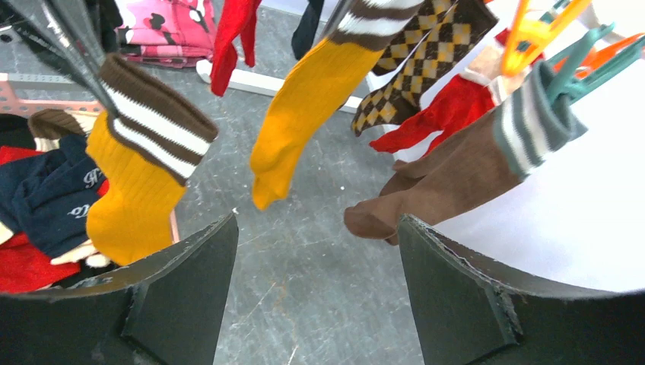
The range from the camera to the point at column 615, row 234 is 404mm.
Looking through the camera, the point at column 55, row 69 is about 208mm away.
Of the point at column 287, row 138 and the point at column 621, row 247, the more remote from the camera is the point at column 621, row 247.
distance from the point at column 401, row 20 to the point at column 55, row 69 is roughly 219mm
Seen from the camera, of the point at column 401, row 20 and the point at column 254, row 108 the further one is the point at column 254, row 108.
